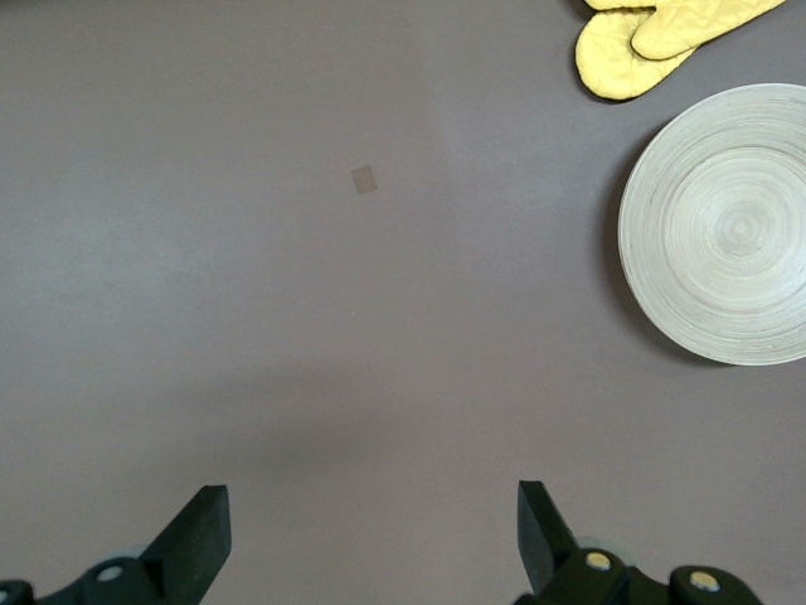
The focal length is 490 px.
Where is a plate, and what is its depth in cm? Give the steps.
Position in the image: (712, 217)
Opposite edges: (712, 97), (712, 358)
Size in the image = 358 - 97 = 261 px
Actual size ≈ 28.1 cm
Distance = focal length × actual size / size in the image = 490 × 28.1 / 261 = 52.8 cm
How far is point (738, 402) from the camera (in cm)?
57.4
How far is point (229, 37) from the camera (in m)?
0.56
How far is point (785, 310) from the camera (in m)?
0.54
